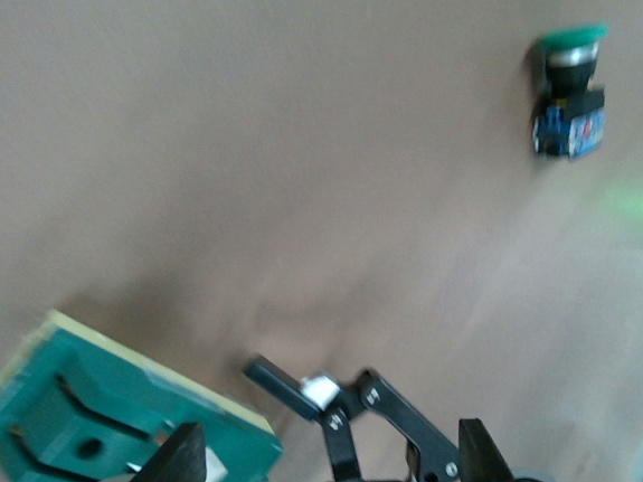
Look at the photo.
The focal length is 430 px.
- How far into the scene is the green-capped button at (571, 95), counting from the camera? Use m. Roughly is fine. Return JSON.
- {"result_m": 0.27}
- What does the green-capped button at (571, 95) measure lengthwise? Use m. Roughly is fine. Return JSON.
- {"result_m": 0.08}
